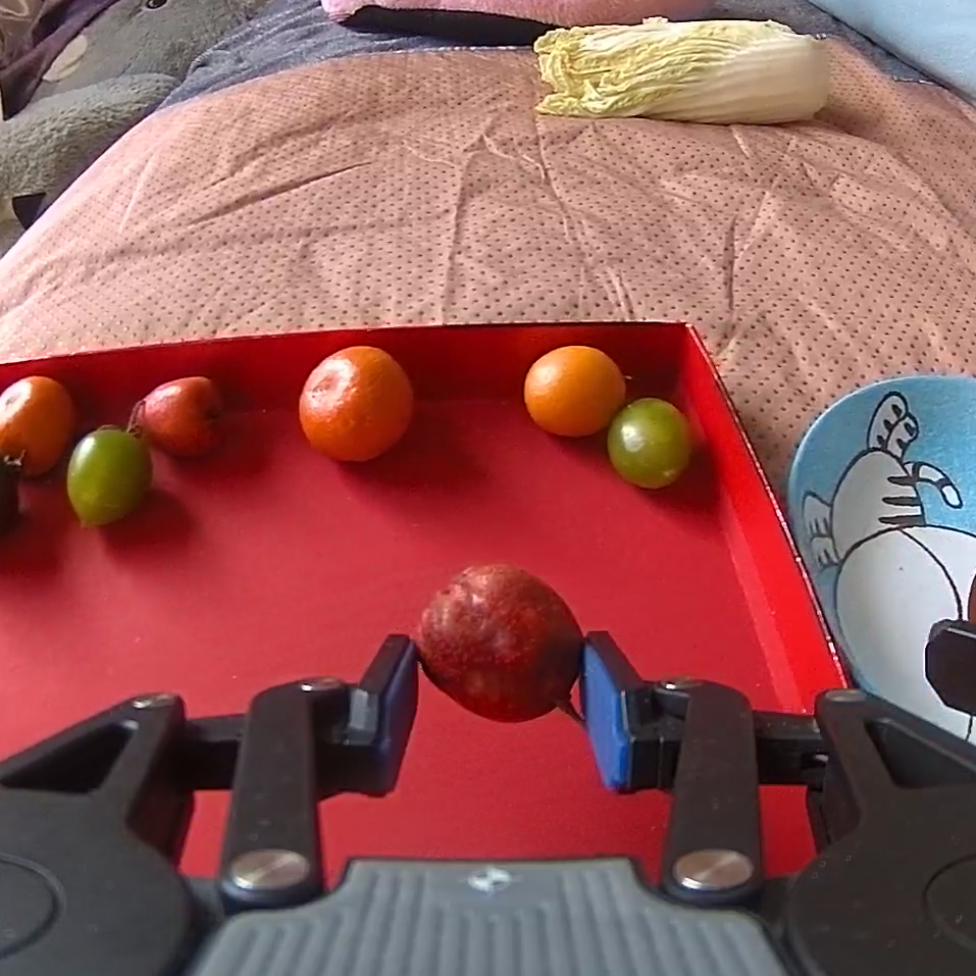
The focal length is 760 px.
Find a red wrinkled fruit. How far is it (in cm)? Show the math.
Position in the image: (501, 643)
Endpoints: (433, 597), (570, 689)
Apparent size = sqrt((570 - 433)^2 + (689 - 597)^2) = 165 px
True size: about 3.3 cm
Distance from the camera = focal length * true size / apparent size = 760 * 3.3 / 165 = 15.2 cm
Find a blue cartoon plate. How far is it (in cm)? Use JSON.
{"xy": [909, 477], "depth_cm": 27.7}
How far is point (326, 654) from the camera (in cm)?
22.0
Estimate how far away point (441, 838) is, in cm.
18.3
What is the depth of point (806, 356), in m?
0.322
